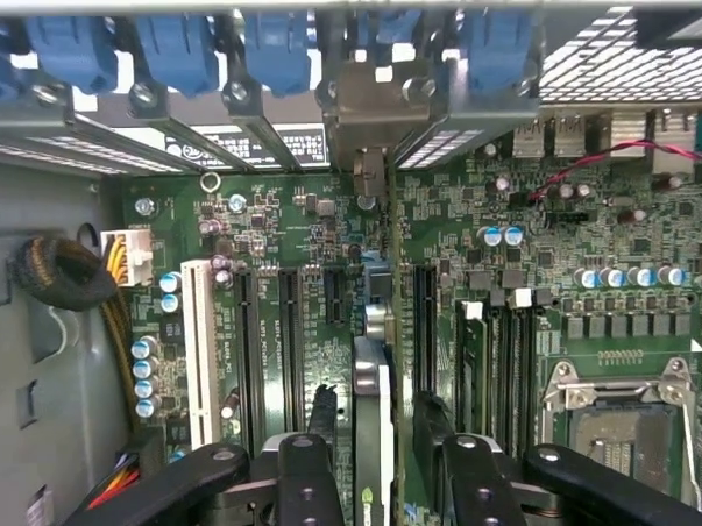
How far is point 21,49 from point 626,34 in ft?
0.432

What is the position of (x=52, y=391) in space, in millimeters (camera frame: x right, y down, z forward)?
(-110, 47, 167)

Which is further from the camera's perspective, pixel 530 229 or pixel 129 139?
pixel 530 229

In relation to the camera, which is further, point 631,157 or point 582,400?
point 582,400

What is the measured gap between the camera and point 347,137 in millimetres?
121

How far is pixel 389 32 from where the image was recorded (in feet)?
0.303

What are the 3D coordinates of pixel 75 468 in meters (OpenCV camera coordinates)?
(-0.108, 0.081, 0.178)

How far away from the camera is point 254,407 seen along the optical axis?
0.706 ft

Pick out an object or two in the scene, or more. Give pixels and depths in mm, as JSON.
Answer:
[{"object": "motherboard", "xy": [274, 236], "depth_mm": 210}, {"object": "gpu", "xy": [376, 434], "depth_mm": 141}, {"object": "bare processor socket", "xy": [622, 426], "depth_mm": 220}]

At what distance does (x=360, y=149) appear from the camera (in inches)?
5.62

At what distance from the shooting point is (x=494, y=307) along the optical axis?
0.661 ft

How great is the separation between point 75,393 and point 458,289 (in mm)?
167

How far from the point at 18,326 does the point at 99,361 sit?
0.052 metres

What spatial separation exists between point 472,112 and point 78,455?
7.54 inches

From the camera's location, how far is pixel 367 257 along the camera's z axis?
21.0 centimetres

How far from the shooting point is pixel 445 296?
0.701ft

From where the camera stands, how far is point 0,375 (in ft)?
0.467

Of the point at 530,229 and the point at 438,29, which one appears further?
the point at 530,229
